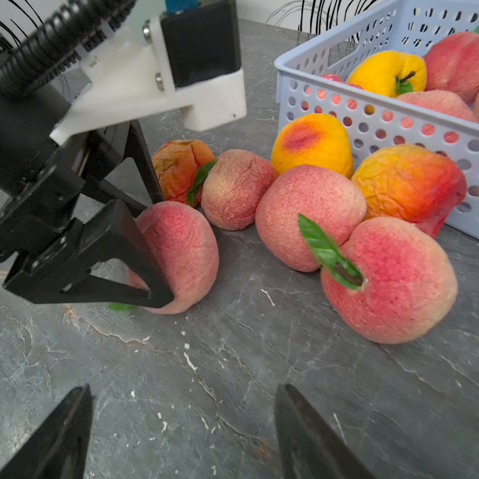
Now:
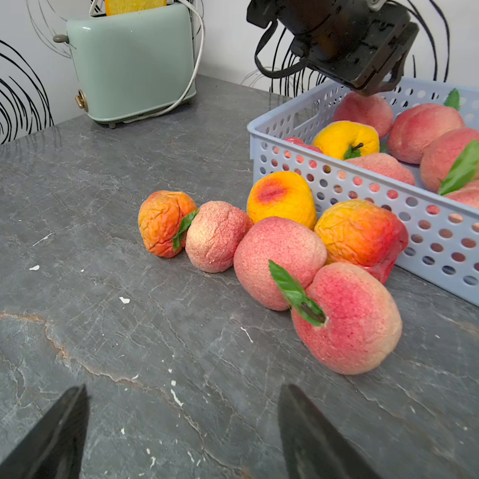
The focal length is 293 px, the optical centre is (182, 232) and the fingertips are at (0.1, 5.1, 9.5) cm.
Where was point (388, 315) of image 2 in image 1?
[443, 278]
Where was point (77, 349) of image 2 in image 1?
[86, 309]
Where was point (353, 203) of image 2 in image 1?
[401, 148]
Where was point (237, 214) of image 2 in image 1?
[261, 163]
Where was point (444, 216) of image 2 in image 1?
out of view
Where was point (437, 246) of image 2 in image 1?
out of view
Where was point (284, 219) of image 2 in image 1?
[318, 167]
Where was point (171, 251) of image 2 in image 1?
[185, 206]
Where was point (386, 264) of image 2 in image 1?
[436, 220]
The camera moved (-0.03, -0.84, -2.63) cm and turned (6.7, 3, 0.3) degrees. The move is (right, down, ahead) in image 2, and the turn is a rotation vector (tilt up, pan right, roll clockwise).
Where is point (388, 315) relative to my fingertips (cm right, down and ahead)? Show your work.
In image 1: (443, 278)
Lens distortion: small
With the camera's turn undone = (443, 278) rotated by (-6.7, -3, -0.3) degrees = (423, 310)
Disparity in x = 423 − 388 = 35 px
Pixels from centre = 423 − 182 = 241 px
Depth = (focal length × move right − pixels from centre × move ahead) ÷ disparity = (293 × (-0.03) − 241 × (-2.63)) ÷ 35 = (-8.79 − (-633.83)) ÷ 35 = 625.04 ÷ 35 = 17.9 cm
Right of the camera ≈ 12.6 cm
Down from the camera ≈ 4.8 cm
Offset = (right, down, depth) − fingertips = (12.6, 4.8, 17.9) − (0.1, 5.1, 9.5) = (12.5, -0.3, 8.4) cm
Between the fingers? no
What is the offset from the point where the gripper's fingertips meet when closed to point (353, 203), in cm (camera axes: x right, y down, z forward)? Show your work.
In image 1: (401, 148)
Lens distortion: small
With the camera's turn undone = (401, 148) rotated by (-6.7, -3, -0.3) degrees = (373, 185)
Disparity in x = 373 − 353 = 20 px
Pixels from centre = 373 − 182 = 191 px
Depth = (focal length × move right − pixels from centre × move ahead) ÷ disparity = (293 × (-0.03) − 191 × (-2.63)) ÷ 20 = (-8.79 − (-502.33)) ÷ 20 = 493.54 ÷ 20 = 24.7 cm
Right of the camera = (x − centre x) × depth ÷ focal length = (353 − 182) × 24.7 ÷ 293 = 14.4 cm
Down from the camera = (y − centre y) × depth ÷ focal length = (203 − 232) × 24.7 ÷ 293 = -2.4 cm
Offset = (right, down, depth) − fingertips = (14.4, -2.4, 24.7) − (0.1, 5.1, 9.5) = (14.3, -7.5, 15.2) cm
Between the fingers? no
